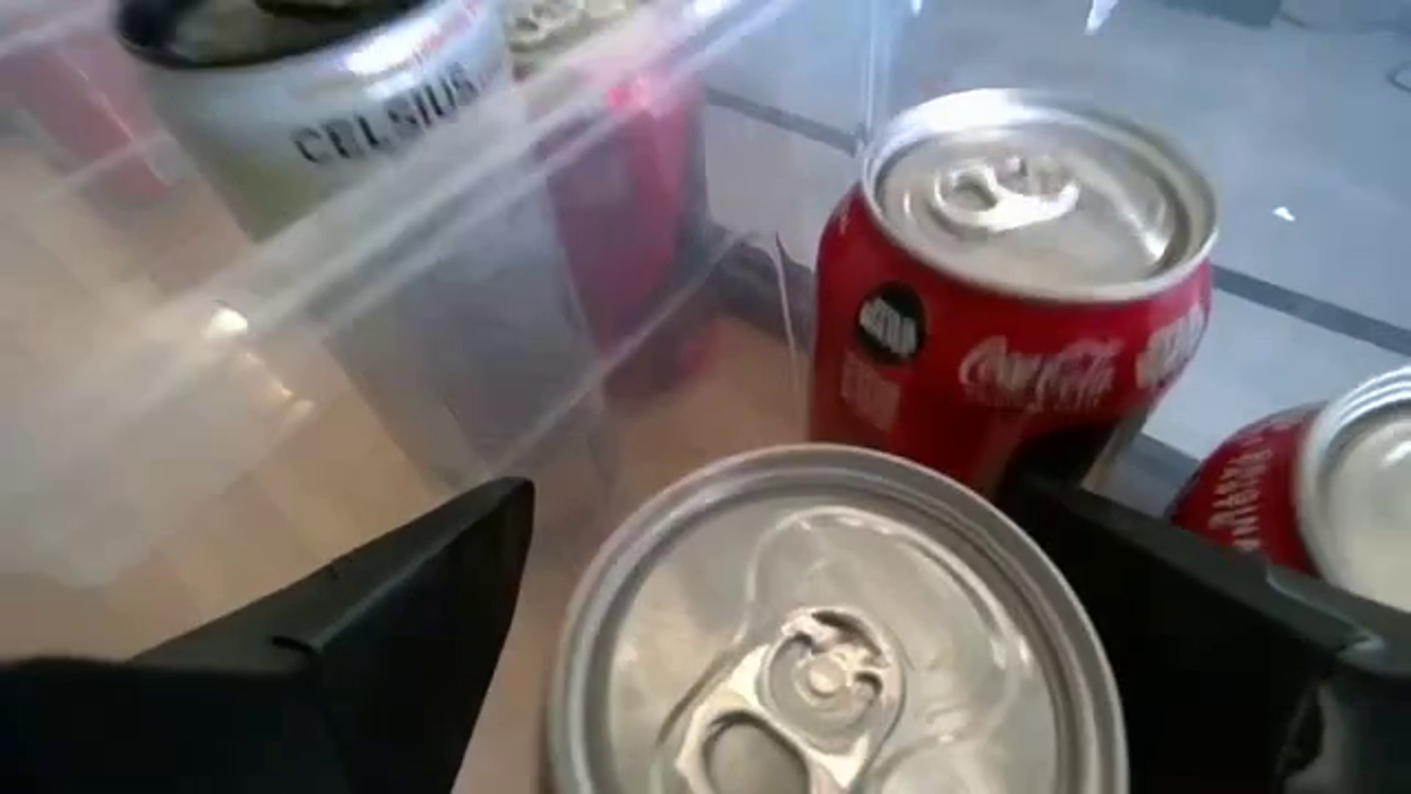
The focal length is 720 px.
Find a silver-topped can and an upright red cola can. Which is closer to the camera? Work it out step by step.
Silver-topped can: at (834, 627), depth ≈ 7.5 cm
Upright red cola can: at (1010, 301), depth ≈ 10.9 cm
Compare the depths: 7.5 < 10.9
Answer: silver-topped can
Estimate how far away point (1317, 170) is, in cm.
31.5
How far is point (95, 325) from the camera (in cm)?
31.1
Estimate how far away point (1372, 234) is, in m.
0.29
